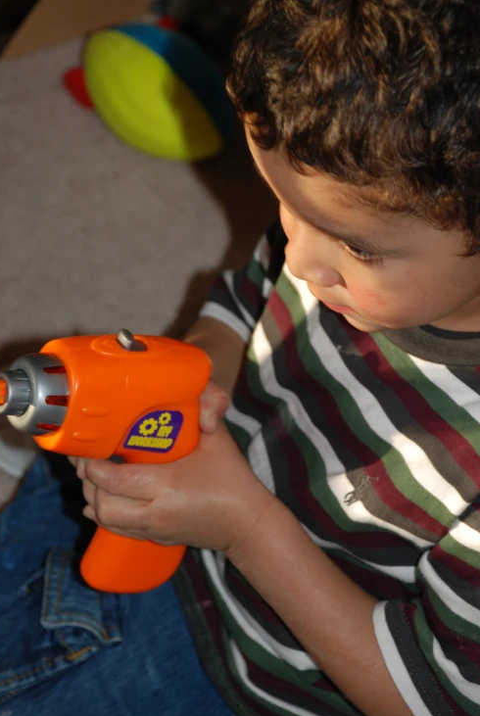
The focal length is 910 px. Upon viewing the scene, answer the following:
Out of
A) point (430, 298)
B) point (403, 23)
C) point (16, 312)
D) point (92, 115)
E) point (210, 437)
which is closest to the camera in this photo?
point (403, 23)

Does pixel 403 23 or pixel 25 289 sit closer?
pixel 403 23

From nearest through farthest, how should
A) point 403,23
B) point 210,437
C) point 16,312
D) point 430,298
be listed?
1. point 403,23
2. point 430,298
3. point 210,437
4. point 16,312

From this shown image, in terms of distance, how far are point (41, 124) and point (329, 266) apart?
1.18 m

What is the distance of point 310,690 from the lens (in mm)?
735

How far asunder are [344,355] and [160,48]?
3.25 ft

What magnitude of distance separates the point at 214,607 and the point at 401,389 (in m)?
0.27

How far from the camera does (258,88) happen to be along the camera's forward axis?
527 mm

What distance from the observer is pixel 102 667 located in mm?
759

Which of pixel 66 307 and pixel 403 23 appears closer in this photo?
pixel 403 23

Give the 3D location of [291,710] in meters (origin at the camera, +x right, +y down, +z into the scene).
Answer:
(0.04, 0.28, 0.73)

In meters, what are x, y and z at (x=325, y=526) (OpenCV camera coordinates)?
(0.07, 0.14, 0.74)

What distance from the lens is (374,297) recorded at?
58cm

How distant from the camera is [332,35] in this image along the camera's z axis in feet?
1.56

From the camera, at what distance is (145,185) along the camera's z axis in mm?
1578

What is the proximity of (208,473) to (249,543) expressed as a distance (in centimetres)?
6

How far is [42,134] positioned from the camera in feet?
5.34

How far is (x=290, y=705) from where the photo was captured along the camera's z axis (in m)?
0.74

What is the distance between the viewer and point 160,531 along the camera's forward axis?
2.37 feet

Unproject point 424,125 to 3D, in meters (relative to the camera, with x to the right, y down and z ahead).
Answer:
(0.10, -0.12, 0.47)

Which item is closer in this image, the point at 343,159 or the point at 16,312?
the point at 343,159

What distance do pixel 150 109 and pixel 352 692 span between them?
1126 mm

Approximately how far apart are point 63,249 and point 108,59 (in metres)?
0.36
